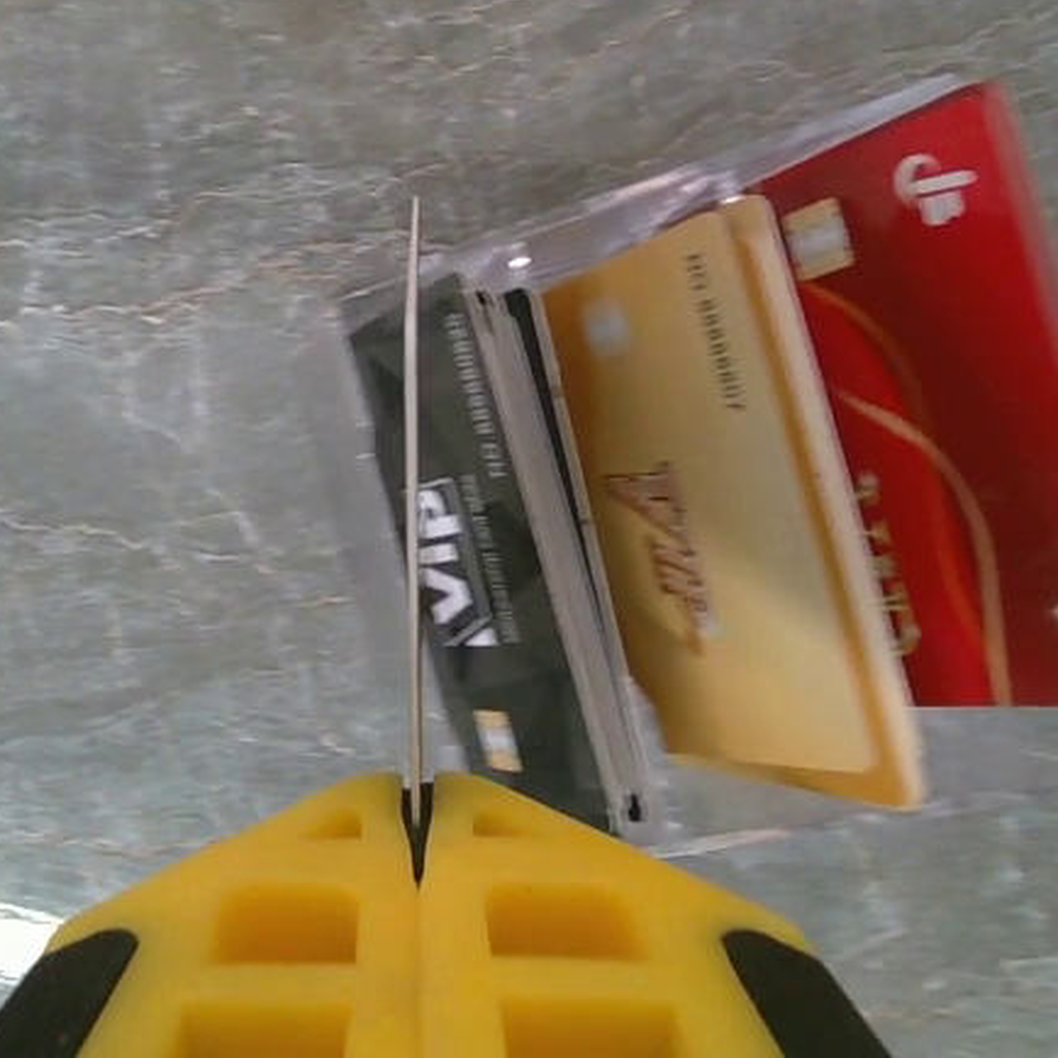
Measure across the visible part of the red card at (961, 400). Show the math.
Real size ≈ 8.6 cm
Endpoints: (877, 127), (1055, 702)
Size in pixels = √((1055 - 877)² + (702 - 127)²) = 602 px
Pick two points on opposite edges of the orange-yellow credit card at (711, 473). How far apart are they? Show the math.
Real size ≈ 8.7 cm
Endpoints: (648, 242), (797, 782)
Size in pixels = √((797 - 648)² + (782 - 242)²) = 560 px
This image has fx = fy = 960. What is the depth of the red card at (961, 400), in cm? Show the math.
Distance = focal length × real size / size in pixels = 960 × 8.6 / 602 = 13.7 cm
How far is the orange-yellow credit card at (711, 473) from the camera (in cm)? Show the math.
Distance = focal length × real size / size in pixels = 960 × 8.7 / 560 = 14.9 cm
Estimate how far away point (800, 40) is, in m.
0.197
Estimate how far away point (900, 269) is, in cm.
13.8
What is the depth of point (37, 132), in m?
0.215
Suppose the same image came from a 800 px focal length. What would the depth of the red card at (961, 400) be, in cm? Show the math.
Distance = focal length × real size / size in pixels = 800 × 8.6 / 602 = 11.4 cm
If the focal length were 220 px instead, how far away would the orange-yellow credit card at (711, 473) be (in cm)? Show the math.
Distance = focal length × real size / size in pixels = 220 × 8.7 / 560 = 3.4 cm
